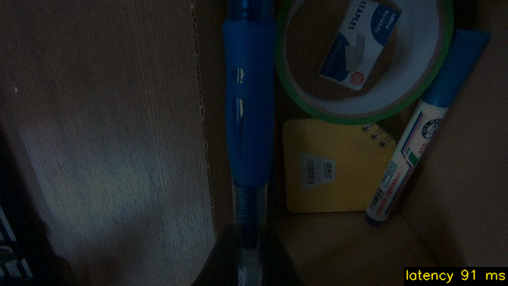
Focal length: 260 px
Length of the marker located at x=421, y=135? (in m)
0.137

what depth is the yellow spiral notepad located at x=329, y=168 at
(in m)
0.194

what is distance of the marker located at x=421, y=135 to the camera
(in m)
0.152

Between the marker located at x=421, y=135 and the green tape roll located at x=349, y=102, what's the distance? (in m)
0.045

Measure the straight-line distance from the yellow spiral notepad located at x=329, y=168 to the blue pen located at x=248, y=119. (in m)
0.141

